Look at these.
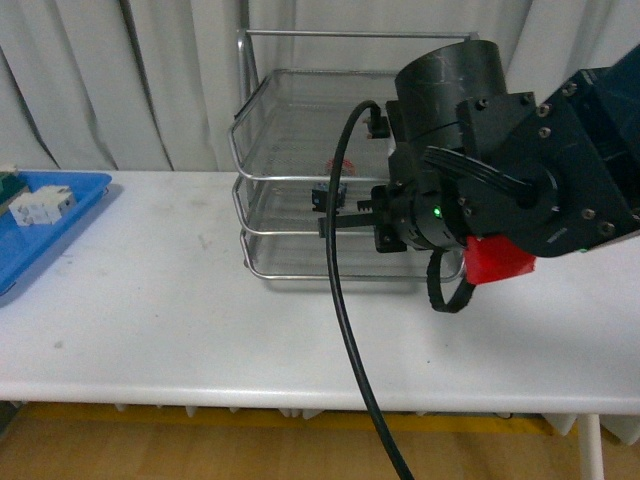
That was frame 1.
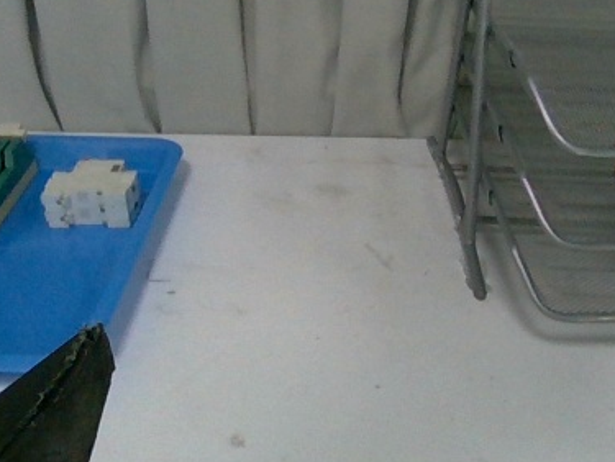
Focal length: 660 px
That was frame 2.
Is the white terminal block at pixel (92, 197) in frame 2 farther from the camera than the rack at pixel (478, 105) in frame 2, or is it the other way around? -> the white terminal block
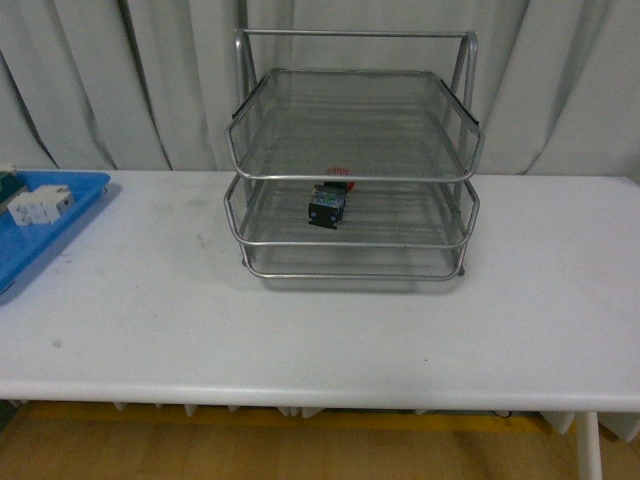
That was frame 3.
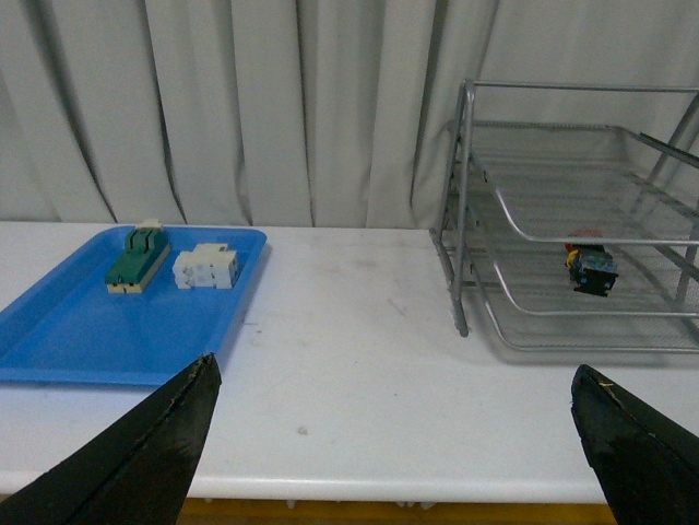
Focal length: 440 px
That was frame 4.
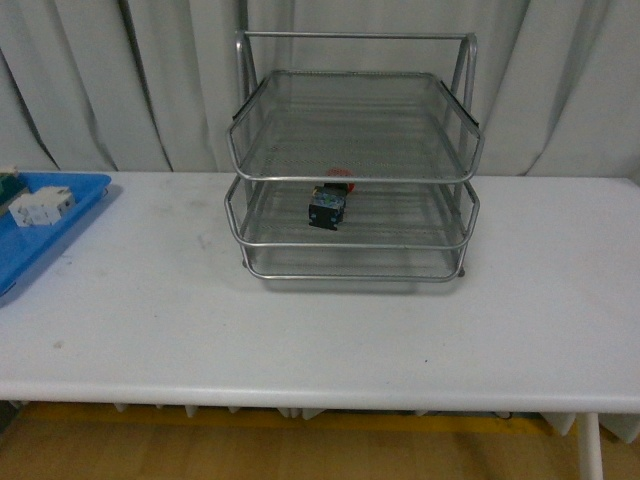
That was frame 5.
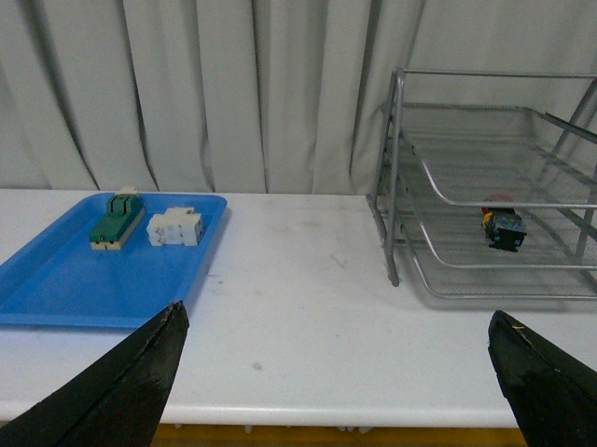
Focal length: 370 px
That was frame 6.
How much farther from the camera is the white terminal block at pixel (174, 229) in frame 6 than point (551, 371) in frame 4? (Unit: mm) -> 98 millimetres
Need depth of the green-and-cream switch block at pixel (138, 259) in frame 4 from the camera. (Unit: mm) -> about 590 millimetres
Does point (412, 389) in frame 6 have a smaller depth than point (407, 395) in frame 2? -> yes
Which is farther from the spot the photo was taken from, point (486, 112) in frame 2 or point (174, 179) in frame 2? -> point (174, 179) in frame 2
